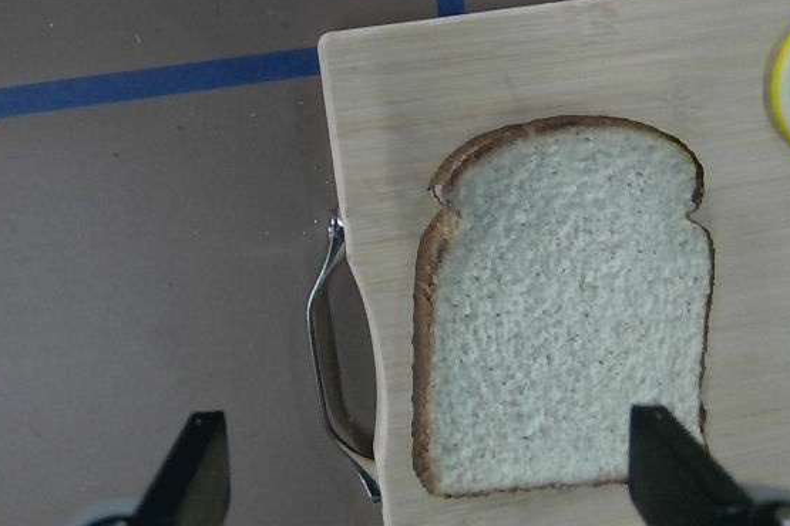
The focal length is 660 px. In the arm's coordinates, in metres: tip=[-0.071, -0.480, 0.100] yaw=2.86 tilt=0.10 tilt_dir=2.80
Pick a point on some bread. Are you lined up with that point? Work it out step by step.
Bread: at (565, 262)
Where the gripper would land: (386, 320)
Error right in the image ~ 0.061 m
Error up in the image ~ 0.022 m
Image right, in the arm's axes = (cos(yaw), sin(yaw)) = (cos(2.86), sin(2.86)) = (-0.961, 0.278)
Image up, in the arm's axes = (-sin(yaw), cos(yaw)) = (-0.278, -0.961)
Move = error right * image right + error up * image up = 0.061 * (-0.961, 0.278) + 0.022 * (-0.278, -0.961) = (-0.065, -0.004) m
Target = tip + move = (-0.071, -0.480) + (-0.065, -0.004) = (-0.136, -0.484) m
Distance to move = sqrt((-0.065)**2 + (-0.004)**2) = 0.065 m
Lined up (within 0.02 m)? 0.065 >= 0.02, so no
